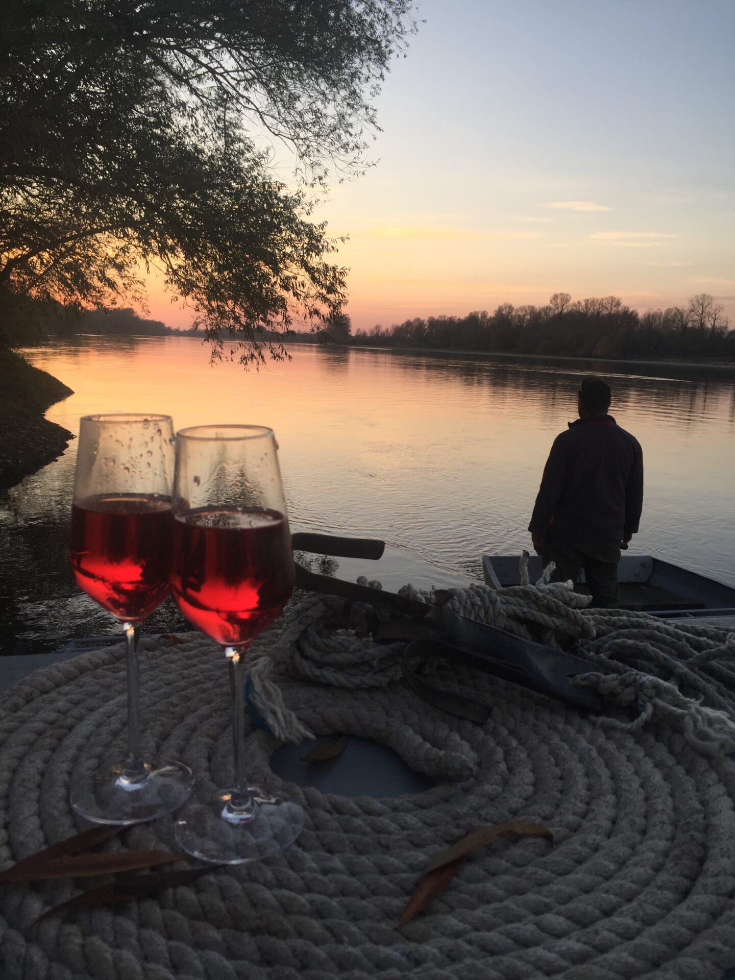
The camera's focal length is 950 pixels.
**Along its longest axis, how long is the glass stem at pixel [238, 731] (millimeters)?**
84mm

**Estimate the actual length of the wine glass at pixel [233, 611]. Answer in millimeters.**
217mm

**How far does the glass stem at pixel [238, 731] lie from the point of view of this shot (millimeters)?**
471mm

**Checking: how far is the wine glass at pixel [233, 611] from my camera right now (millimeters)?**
471mm

